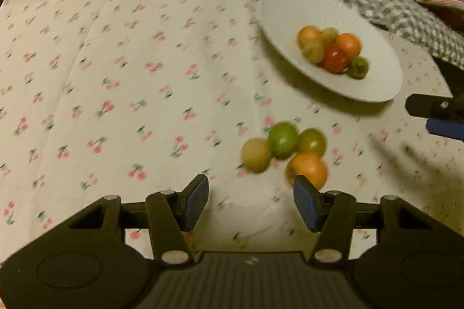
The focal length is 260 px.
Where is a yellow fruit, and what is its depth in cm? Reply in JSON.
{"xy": [307, 164], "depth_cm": 20.3}
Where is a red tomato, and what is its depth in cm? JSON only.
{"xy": [335, 61], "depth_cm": 29.3}
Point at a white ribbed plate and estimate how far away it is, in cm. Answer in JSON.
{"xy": [286, 9], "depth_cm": 32.9}
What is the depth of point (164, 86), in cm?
23.6
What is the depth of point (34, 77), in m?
0.19
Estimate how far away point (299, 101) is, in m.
0.27
